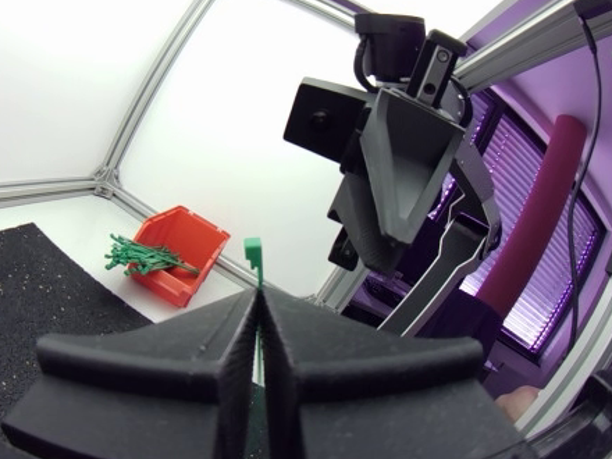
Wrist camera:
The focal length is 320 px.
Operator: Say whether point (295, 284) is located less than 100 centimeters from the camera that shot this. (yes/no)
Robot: Yes.
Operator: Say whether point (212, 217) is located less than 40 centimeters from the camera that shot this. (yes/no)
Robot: No.
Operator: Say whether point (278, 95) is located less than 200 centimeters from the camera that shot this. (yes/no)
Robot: Yes.
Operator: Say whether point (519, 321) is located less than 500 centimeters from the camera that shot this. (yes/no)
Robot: Yes.
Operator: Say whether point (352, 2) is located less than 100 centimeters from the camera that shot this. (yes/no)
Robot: Yes.
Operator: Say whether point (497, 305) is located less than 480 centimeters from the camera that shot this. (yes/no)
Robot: Yes.
